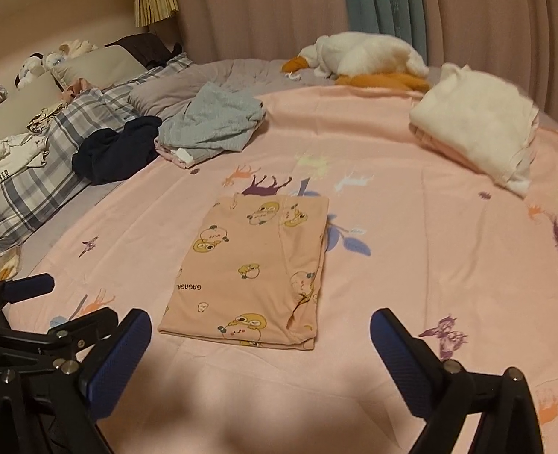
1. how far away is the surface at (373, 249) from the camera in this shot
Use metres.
Roughly 0.312 m.
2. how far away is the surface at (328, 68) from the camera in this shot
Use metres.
Roughly 0.824 m.
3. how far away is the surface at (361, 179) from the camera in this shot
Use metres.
Roughly 0.428 m.
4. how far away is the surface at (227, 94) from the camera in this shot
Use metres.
Roughly 0.636 m.
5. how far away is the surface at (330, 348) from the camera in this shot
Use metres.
Roughly 0.229 m.
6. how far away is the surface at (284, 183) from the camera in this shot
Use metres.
Roughly 0.450 m.
